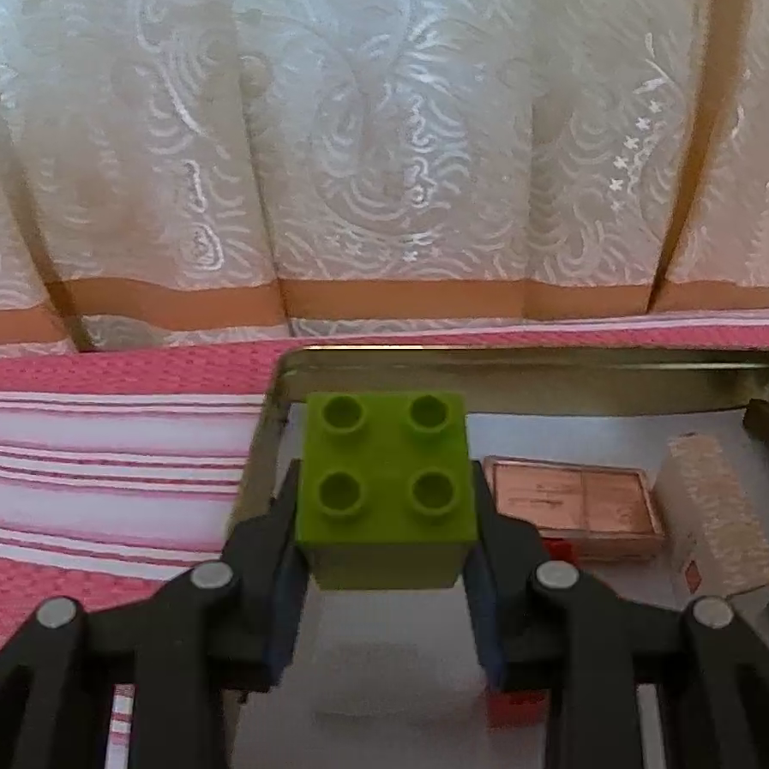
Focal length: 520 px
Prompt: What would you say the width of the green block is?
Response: Just about 3.0 centimeters.

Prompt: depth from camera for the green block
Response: Around 8.6 centimeters.

